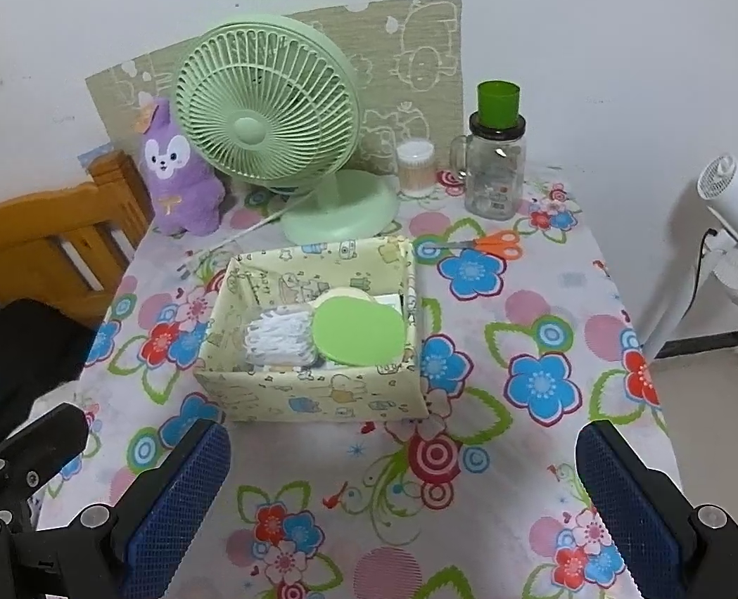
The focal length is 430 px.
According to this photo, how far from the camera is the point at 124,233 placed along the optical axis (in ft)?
2.391

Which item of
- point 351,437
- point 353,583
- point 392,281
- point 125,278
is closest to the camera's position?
point 353,583

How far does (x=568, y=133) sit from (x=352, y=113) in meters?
0.407

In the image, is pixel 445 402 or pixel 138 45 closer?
pixel 445 402

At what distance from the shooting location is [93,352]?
529 millimetres

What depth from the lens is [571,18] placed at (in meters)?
0.471

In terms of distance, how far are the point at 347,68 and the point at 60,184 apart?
26.77 inches

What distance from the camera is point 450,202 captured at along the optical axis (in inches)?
24.26

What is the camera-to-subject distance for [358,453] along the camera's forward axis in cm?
39.3

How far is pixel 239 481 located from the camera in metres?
0.388

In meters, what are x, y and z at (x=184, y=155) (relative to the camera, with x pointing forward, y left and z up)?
(0.577, 0.276, 0.212)

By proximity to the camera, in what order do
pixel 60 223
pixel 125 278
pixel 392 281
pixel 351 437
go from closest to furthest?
1. pixel 351 437
2. pixel 392 281
3. pixel 125 278
4. pixel 60 223

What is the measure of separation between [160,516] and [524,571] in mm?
337

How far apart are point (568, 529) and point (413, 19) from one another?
2.053ft

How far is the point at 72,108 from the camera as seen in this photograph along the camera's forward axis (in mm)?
574

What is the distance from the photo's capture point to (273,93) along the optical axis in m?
0.368

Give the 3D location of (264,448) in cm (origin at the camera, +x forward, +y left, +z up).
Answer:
(40.9, 10.6, -14.8)

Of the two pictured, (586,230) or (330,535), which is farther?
(586,230)

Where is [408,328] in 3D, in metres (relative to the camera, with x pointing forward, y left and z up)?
(0.358, -0.033, -0.024)

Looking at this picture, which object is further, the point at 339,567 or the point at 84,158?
the point at 84,158

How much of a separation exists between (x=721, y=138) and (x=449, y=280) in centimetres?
62.1

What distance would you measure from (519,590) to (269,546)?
22.4cm

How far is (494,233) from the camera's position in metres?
0.561
